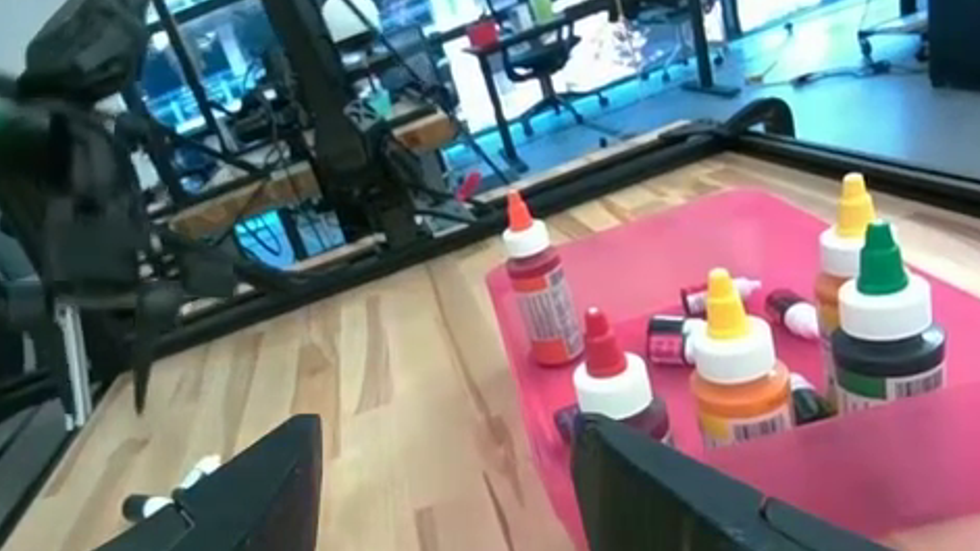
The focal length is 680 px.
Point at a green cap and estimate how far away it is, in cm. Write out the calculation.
Position in the image: (883, 275)
Opposite edges: (883, 221), (883, 294)
Size in the image = 294 - 221 = 73 px
True size ≈ 2.5 cm
Distance = focal length × true size / size in the image = 680 × 2.5 / 73 = 23.3 cm
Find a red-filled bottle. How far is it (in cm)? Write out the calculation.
Position in the image: (554, 331)
Opposite edges: (513, 190), (562, 364)
Size in the image = √((562 - 513)² + (364 - 190)²) = 181 px
True size ≈ 12.1 cm
Distance = focal length × true size / size in the image = 680 × 12.1 / 181 = 45.5 cm
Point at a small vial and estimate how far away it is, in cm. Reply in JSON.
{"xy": [789, 308], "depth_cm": 39.3}
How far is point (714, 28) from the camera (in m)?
3.960
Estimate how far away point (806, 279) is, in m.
0.408
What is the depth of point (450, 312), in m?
0.604
